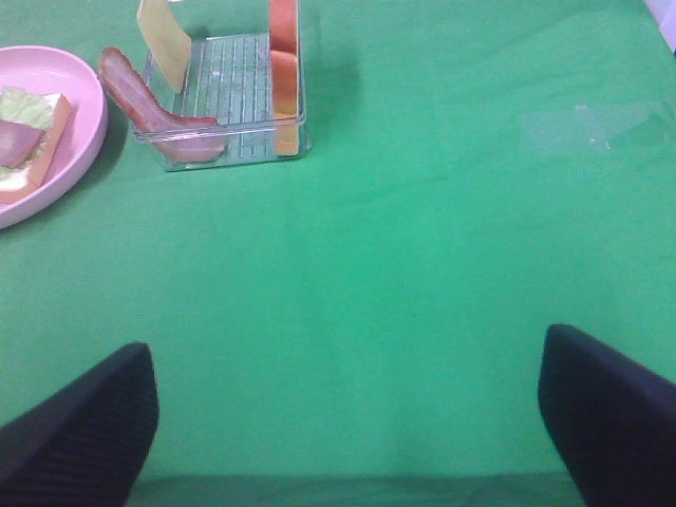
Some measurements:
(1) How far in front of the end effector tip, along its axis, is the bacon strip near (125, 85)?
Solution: 12.0 inches
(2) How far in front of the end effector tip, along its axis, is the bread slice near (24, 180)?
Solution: 11.9 inches
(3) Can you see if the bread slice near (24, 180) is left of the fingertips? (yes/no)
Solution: yes
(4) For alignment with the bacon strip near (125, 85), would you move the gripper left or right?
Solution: left
